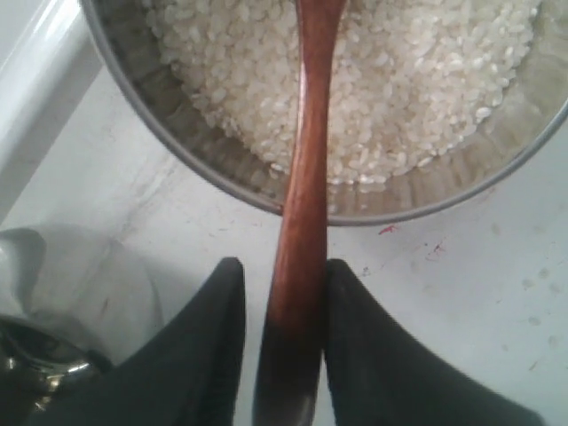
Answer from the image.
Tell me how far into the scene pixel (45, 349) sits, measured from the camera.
6.2 inches
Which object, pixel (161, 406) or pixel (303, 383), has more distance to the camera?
pixel (303, 383)
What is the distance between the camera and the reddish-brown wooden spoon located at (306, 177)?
4.1 inches
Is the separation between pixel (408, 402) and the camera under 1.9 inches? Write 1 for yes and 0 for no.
0
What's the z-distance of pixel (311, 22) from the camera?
4.4 inches
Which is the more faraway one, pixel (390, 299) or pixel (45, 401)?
pixel (390, 299)
